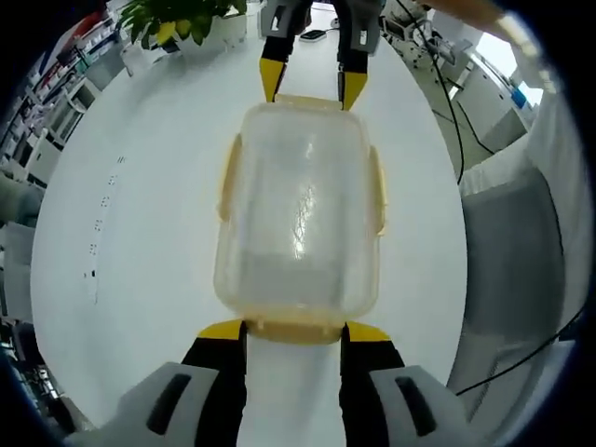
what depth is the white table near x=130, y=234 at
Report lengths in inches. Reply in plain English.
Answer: The white table near x=130, y=234 sits 8.2 inches from the camera.
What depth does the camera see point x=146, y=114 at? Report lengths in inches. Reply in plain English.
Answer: Relative to the camera, point x=146, y=114 sits at a depth of 10.8 inches.
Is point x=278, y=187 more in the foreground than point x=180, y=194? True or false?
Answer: True
